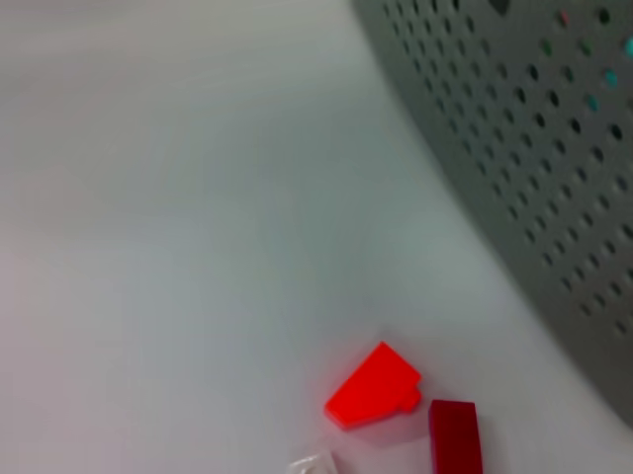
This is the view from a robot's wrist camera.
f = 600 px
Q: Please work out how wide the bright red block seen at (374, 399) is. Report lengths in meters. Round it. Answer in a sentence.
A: To fit around the bright red block seen at (374, 399), the fingers should spread 0.02 m.
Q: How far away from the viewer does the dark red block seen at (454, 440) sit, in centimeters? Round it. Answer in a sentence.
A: From the lens, the dark red block seen at (454, 440) is about 21 cm away.
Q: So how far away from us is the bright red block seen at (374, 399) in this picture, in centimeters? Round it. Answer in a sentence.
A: The z-distance from the camera to the bright red block seen at (374, 399) is 22 cm.
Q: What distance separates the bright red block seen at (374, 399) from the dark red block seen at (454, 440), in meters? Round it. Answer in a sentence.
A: The distance separating the bright red block seen at (374, 399) and the dark red block seen at (454, 440) is roughly 0.03 m.
